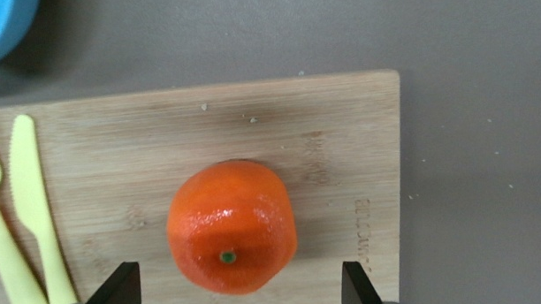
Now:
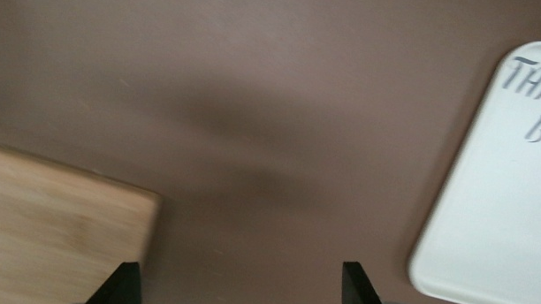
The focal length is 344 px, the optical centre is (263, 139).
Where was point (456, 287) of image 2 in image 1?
out of view
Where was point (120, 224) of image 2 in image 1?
[363, 123]
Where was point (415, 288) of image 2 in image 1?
out of view
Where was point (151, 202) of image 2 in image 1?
[395, 75]
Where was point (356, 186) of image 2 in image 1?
out of view
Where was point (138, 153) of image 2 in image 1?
[345, 22]
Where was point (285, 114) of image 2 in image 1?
out of view
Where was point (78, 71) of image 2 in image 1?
out of view
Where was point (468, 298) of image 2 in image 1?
out of view
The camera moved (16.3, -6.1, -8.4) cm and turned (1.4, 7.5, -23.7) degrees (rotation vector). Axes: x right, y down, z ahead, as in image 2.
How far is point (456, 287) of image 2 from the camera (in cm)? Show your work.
In image 1: out of view, so can't triangulate
Estimated depth ≈ 36.1 cm
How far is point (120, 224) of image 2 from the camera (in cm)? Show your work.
In image 1: (363, 123)
Lens distortion: small
With the camera's turn undone = (363, 123) rotated by (-1.4, -7.5, 23.7) degrees = (313, 163)
Parallax in x = 313 - 120 = 193 px
Pixels from centre = 313 - 263 = 50 px
Depth = (focal length * move right - pixels from centre * move ahead) / parallax = (344 * 16.3 - 50 * (-8.4)) / 193 = (5607.2 - (-420)) / 193 = 6027.2 / 193 = 31.2 cm
